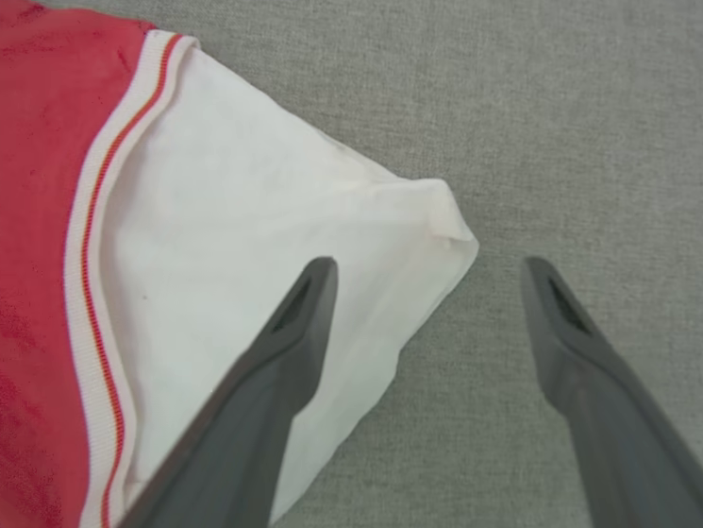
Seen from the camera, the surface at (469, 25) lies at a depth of 18 cm.
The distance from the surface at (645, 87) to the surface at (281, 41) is 16 cm.
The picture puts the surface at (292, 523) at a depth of 16 cm.
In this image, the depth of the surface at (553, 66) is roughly 18 cm.
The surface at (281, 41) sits 18 cm from the camera.
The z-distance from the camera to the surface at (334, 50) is 18 cm.
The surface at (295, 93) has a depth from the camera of 18 cm.
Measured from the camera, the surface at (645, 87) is 18 cm away.
